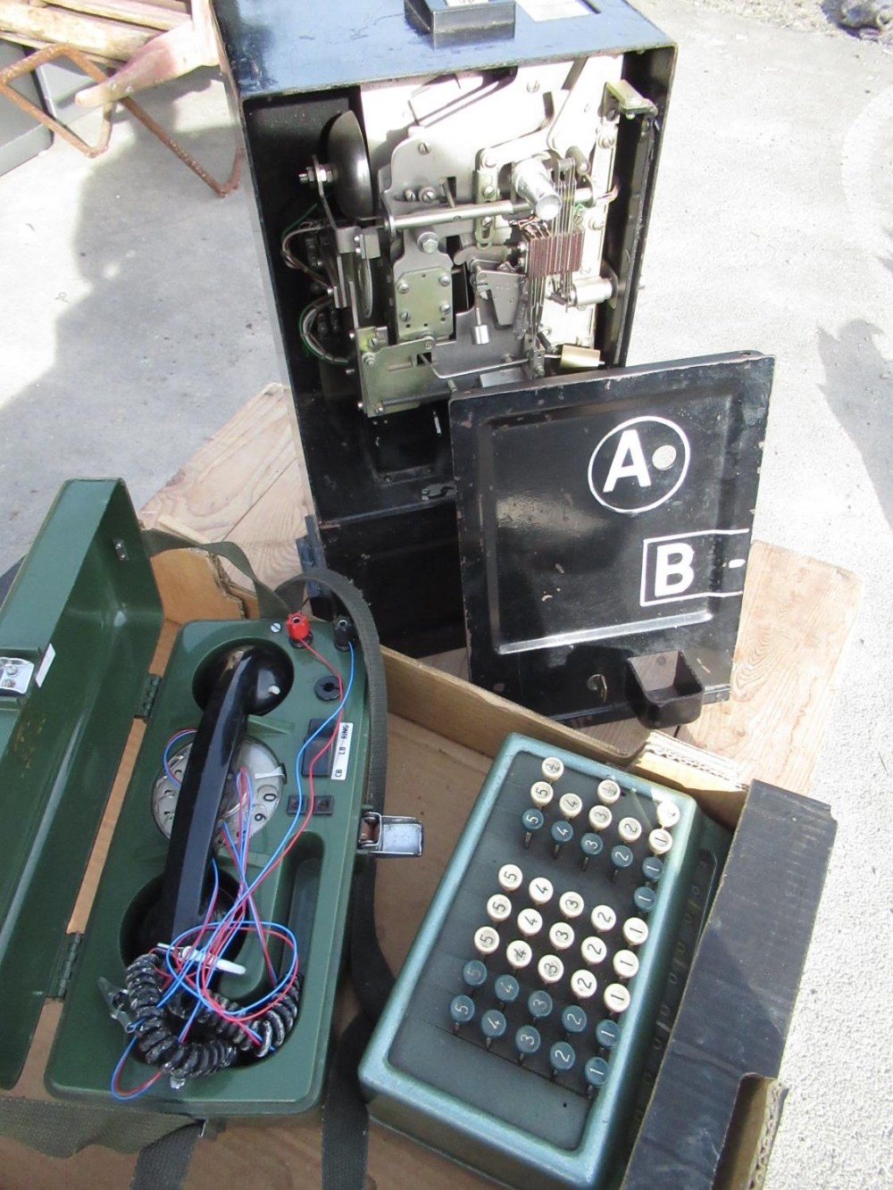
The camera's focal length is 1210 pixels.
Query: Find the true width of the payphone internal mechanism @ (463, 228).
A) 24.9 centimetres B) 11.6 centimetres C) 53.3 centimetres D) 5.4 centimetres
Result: A
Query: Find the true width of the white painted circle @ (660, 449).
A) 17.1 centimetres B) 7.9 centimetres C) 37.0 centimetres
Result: B
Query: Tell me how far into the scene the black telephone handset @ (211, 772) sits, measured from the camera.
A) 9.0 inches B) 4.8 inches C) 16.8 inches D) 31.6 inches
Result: D
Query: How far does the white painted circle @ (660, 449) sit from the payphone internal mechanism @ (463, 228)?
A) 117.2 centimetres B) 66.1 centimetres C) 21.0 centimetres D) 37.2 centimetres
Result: C
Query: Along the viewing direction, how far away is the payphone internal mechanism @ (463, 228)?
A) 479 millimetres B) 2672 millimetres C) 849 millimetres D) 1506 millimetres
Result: C
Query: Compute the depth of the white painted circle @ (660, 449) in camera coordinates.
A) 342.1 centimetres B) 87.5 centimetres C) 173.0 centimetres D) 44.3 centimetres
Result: B
